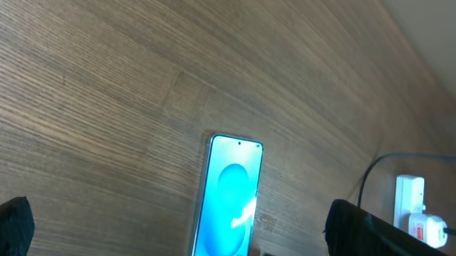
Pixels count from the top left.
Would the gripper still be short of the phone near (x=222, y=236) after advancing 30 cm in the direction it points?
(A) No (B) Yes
A
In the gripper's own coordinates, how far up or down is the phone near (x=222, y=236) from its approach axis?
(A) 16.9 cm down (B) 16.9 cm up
A
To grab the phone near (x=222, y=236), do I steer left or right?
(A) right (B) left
A
